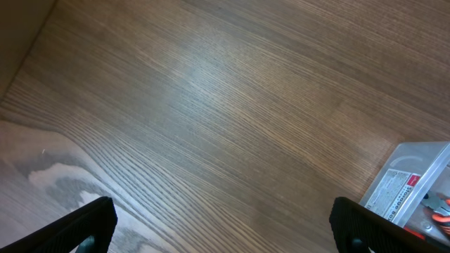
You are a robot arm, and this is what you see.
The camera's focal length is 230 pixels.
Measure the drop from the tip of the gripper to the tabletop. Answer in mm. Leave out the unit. 239
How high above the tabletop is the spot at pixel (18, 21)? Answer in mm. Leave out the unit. 28
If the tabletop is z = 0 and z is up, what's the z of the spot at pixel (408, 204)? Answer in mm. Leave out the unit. 99
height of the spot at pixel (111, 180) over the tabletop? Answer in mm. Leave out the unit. 0
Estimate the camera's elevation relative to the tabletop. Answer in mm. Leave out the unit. 334
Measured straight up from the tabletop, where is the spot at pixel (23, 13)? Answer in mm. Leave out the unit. 26
